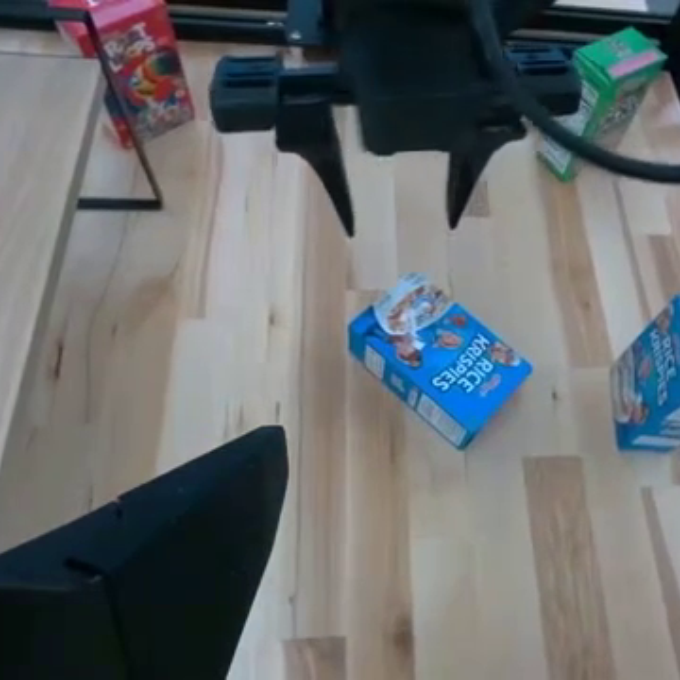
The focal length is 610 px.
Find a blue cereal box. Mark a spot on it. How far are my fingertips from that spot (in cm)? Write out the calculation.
Where the fingertips would meet: pixel (490, 453), depth ≈ 11.0 cm
Blue cereal box: pixel (424, 346), depth ≈ 45.1 cm
Forward = object depth - fingertip depth = 45.1 - 11.0 = 34.1 cm
Right of the fingertips ≈ -1.7 cm
Down from the fingertips ≈ -1.9 cm
Straight-line distance = √(forward² + right² + down²) = √(34.1² + (-1.7)² + (-1.9)²) = 34.2 cm
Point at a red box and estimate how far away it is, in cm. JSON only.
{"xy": [135, 29], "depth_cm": 46.2}
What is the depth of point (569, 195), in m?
0.601
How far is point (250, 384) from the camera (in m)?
0.465
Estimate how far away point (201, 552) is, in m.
0.076
